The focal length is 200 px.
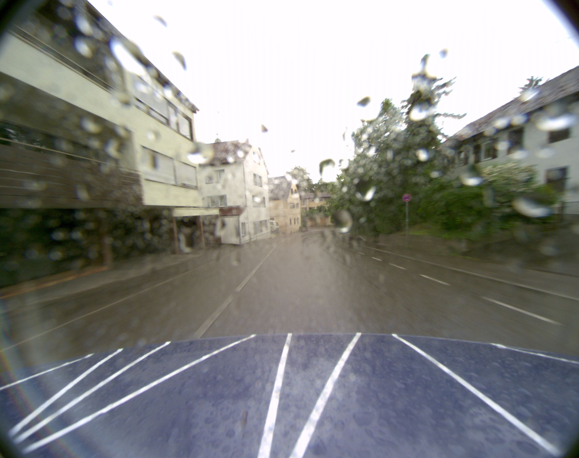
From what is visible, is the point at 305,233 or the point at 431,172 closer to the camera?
the point at 431,172

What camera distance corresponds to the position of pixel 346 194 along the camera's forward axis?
61.5 ft

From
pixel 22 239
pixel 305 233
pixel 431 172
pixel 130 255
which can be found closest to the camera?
pixel 22 239

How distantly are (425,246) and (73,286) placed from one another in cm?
1452

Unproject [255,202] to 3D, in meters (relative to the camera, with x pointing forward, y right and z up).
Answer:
(22.91, -3.92, 3.19)

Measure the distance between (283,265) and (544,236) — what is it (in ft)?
35.1

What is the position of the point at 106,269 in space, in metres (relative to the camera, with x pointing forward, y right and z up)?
(7.94, -7.18, -1.50)

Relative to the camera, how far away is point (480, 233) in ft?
28.7

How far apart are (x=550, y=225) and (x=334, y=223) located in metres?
55.4

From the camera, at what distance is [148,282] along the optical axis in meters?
6.76

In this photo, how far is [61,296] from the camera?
5643 millimetres

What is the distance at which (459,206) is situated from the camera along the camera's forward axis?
26.8 ft

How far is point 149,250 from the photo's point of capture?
1278 centimetres

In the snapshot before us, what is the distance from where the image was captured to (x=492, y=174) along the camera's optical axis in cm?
854

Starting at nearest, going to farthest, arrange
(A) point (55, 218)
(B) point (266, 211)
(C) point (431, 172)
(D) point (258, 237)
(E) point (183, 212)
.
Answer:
(A) point (55, 218) → (E) point (183, 212) → (C) point (431, 172) → (D) point (258, 237) → (B) point (266, 211)

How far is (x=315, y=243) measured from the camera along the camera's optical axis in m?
19.5

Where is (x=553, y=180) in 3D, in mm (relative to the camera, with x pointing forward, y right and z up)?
(10067, 13026, 2503)

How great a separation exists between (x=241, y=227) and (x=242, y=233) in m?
0.59

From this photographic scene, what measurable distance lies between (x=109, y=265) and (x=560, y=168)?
68.0ft

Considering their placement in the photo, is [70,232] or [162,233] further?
[162,233]

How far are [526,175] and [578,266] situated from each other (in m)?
3.87

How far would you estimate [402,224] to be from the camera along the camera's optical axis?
13759 mm

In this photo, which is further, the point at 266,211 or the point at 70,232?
the point at 266,211
